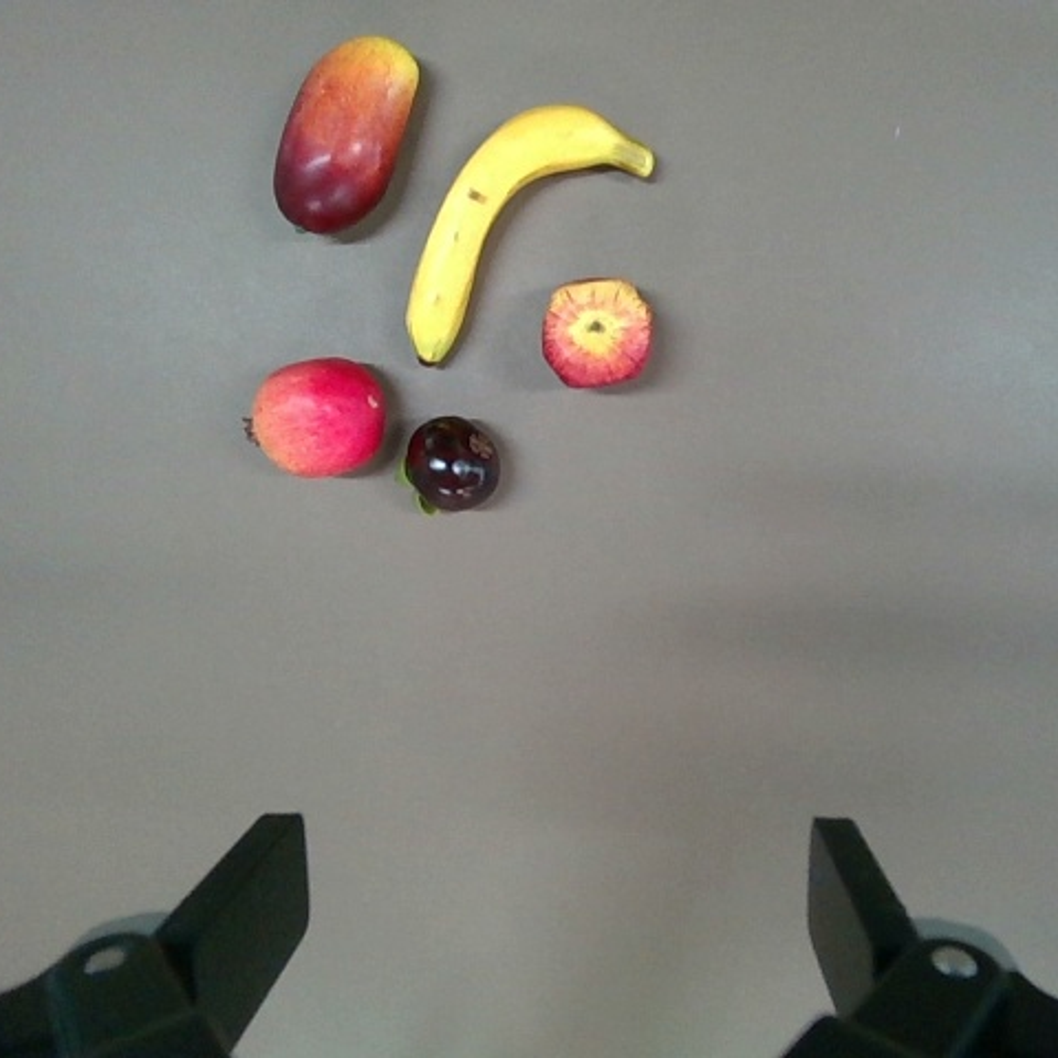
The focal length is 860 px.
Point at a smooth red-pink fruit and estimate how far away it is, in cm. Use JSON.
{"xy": [596, 336], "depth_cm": 49.9}
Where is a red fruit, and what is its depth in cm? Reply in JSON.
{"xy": [318, 408], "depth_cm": 50.3}
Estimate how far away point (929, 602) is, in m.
0.588
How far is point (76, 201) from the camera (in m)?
0.549
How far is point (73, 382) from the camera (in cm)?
56.9
